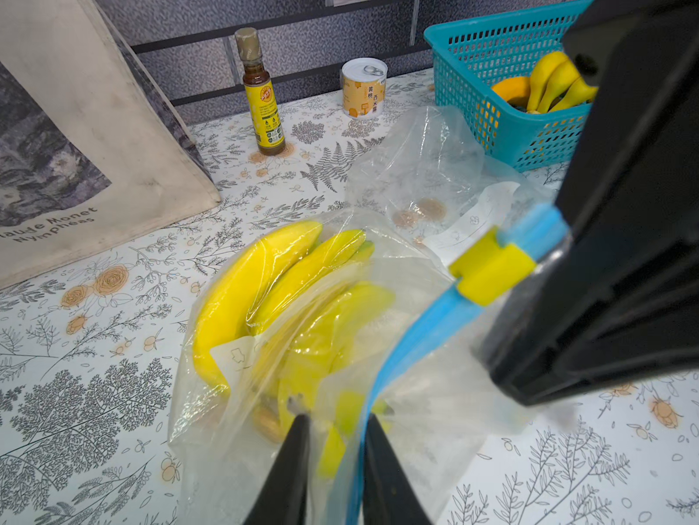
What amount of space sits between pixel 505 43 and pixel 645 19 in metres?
0.560

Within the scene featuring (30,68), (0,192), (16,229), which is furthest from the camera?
(16,229)

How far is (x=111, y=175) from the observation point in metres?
0.299

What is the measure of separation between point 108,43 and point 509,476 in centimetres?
48.3

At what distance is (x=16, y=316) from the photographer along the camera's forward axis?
1.014 feet

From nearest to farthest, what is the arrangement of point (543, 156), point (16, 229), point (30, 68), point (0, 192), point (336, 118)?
point (30, 68) → point (0, 192) → point (16, 229) → point (543, 156) → point (336, 118)

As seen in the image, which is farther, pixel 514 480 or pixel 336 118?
pixel 336 118

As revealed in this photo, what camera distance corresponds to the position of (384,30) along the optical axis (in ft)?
1.848

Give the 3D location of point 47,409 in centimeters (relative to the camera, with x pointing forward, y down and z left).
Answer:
(25.9, 12.9, 28.6)

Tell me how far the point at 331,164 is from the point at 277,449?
366 mm

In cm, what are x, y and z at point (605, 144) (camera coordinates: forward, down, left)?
(6.5, -2.3, -5.3)

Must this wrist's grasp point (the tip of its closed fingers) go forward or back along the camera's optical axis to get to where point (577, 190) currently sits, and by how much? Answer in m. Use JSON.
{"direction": "back", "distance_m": 0.028}

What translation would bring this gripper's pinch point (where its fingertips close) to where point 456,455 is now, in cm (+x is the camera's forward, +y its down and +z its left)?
(14.7, 9.4, -9.0)

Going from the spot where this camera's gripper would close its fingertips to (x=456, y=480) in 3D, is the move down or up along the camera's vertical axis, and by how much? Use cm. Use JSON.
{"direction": "down", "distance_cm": 10.7}

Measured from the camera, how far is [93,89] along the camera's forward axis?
0.863 ft

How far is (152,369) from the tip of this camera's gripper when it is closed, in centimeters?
27.1

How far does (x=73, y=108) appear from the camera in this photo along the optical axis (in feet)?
0.841

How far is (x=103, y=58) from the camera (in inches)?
10.03

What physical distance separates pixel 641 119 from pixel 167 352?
35.3cm

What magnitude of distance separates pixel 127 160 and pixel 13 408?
0.252 meters

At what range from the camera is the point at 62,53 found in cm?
23.5

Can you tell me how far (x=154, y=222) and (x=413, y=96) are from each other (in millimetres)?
477

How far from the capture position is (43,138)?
0.242 meters

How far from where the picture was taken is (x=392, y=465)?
69 mm

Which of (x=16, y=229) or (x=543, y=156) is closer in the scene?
(x=16, y=229)

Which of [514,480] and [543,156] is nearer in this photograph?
[514,480]

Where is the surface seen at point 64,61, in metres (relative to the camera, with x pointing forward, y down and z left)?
(0.238, -0.164, 0.248)
